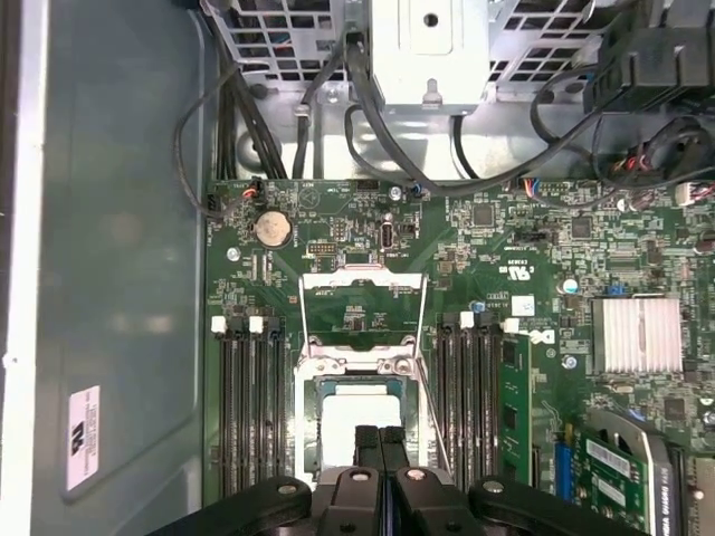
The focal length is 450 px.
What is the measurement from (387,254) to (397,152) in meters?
0.067

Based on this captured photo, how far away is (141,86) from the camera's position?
0.185m

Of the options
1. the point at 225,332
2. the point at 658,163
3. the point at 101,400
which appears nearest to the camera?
the point at 101,400

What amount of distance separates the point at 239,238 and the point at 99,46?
0.407 feet

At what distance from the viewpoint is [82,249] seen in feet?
0.464

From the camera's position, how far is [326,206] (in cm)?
26.1

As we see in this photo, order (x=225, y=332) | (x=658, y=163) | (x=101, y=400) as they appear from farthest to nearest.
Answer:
(x=658, y=163) > (x=225, y=332) > (x=101, y=400)

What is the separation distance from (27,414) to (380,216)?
0.633 ft

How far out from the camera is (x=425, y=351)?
256 mm

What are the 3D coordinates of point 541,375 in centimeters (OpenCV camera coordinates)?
(10.8, 6.0, 25.6)

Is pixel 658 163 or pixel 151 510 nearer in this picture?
pixel 151 510

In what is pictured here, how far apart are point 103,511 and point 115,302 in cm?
7.5

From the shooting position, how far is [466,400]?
9.93 inches

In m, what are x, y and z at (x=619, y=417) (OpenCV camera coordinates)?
(0.124, 0.068, 0.206)

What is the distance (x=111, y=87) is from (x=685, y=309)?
1.026 feet

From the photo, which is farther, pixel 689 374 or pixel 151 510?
pixel 689 374

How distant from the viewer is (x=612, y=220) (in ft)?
0.856

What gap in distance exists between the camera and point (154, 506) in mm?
199

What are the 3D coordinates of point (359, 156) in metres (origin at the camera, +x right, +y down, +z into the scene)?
(0.003, -0.070, 0.268)

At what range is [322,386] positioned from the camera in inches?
9.82

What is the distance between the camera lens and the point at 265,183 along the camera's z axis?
262mm

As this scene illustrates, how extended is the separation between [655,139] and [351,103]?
17.8cm
